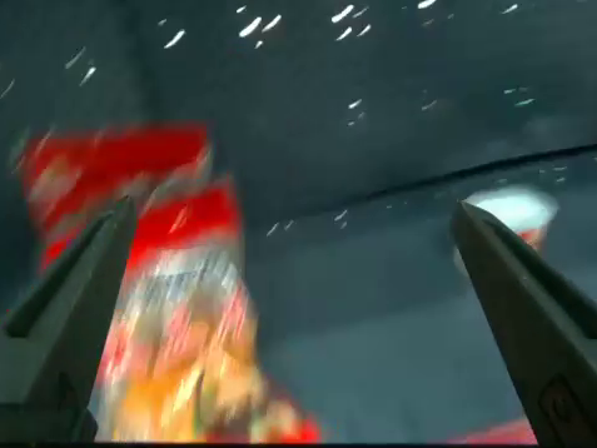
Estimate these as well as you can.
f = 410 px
Ranking the spot at [289, 288] and the red snack bags at [179, 325] by distance from the camera, which comes out farther? Use a full sentence.
Ranking the spot at [289, 288] and the red snack bags at [179, 325] by depth, the farther comes out as the spot at [289, 288].
Need depth of the spot at [125, 106] from the camera. Use a full sentence.
The spot at [125, 106] has a depth from the camera of 40.9 cm.
